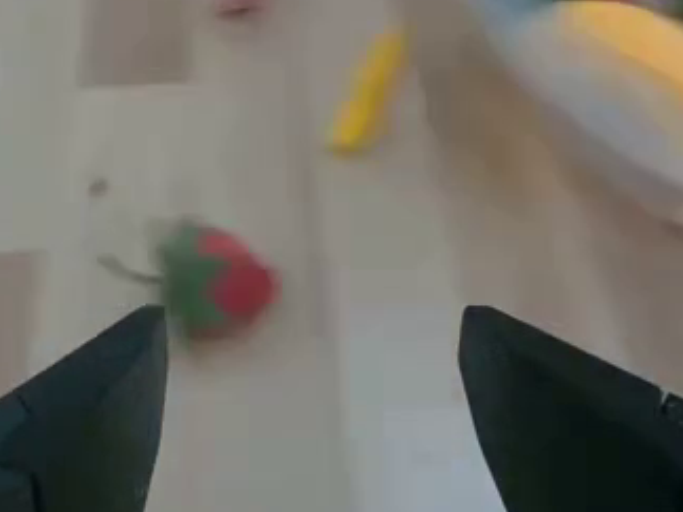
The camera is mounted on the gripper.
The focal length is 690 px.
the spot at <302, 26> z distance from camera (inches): 11.2
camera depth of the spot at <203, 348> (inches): 8.2
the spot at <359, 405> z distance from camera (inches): 8.1
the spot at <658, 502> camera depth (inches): 2.7
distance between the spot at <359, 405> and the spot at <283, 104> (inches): 4.7
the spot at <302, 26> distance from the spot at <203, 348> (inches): 5.9
